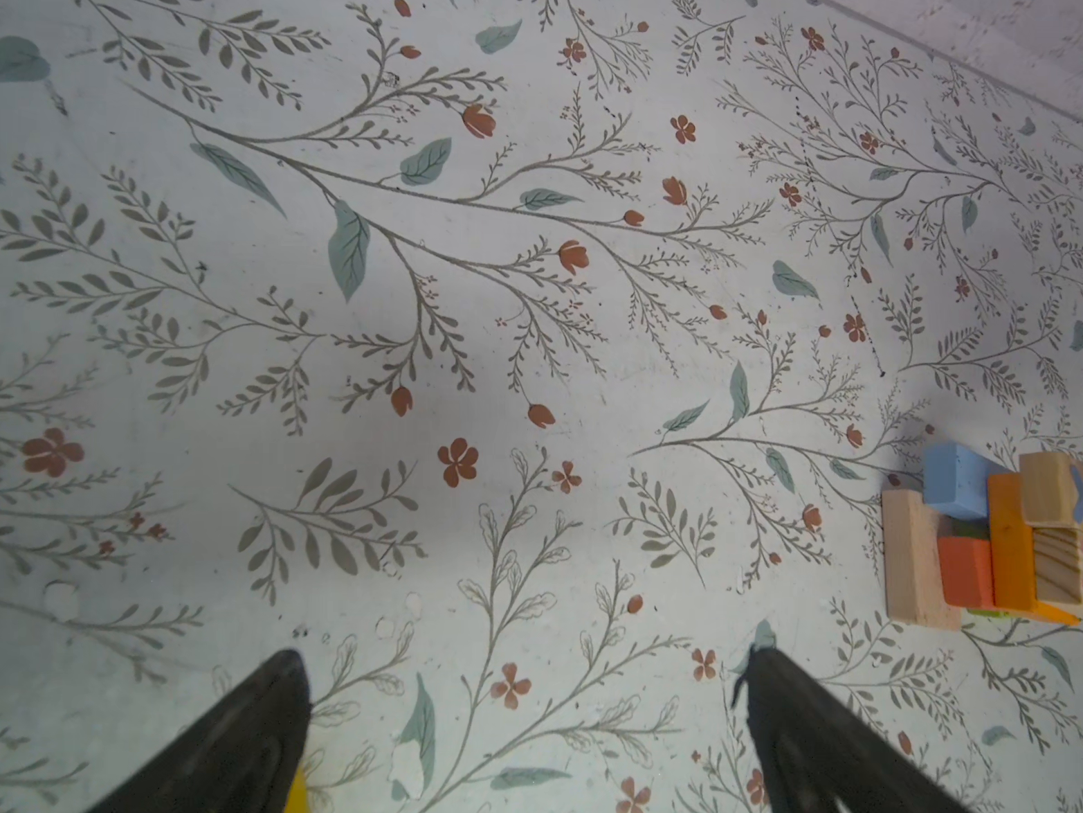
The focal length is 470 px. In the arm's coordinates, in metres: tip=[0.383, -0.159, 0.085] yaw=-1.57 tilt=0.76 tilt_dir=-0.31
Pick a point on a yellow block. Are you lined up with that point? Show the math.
Yellow block: pixel (1012, 533)
Spot straight below the gripper: (465, 616)
Error right in the image ≈ 0.242 m
Error up in the image ≈ 0.027 m
Image right, in the arm's axes = (cos(yaw), sin(yaw)) = (cos(-1.57), sin(-1.57)) = (0.001, -1.000)
Image up, in the arm's axes = (-sin(yaw), cos(yaw)) = (1.000, 0.001)
Move = error right × image right + error up × image up = 0.242 × (0.001, -1.000) + 0.027 × (1.000, 0.001) = (0.027, -0.242) m
New position = tip + move = (0.383, -0.159) + (0.027, -0.242) = (0.410, -0.401) m
Distance to move = √(0.027² + (-0.242)²) = 0.244 m
Lined up (within 0.02 m)? 0.244 ≥ 0.02, so no
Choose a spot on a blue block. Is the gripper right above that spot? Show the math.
Blue block: pixel (956, 470)
Spot straight below the gripper: (465, 616)
Error right in the image ≈ 0.230 m
Error up in the image ≈ 0.054 m
Image right, in the arm's axes = (cos(yaw), sin(yaw)) = (cos(-1.57), sin(-1.57)) = (0.001, -1.000)
Image up, in the arm's axes = (-sin(yaw), cos(yaw)) = (1.000, 0.001)
Move = error right × image right + error up × image up = 0.230 × (0.001, -1.000) + 0.054 × (1.000, 0.001) = (0.054, -0.230) m
New position = tip + move = (0.383, -0.159) + (0.054, -0.230) = (0.437, -0.389) m
Distance to move = √(0.054² + (-0.230)²) = 0.236 m
Lined up (within 0.02 m)? 0.236 ≥ 0.02, so no
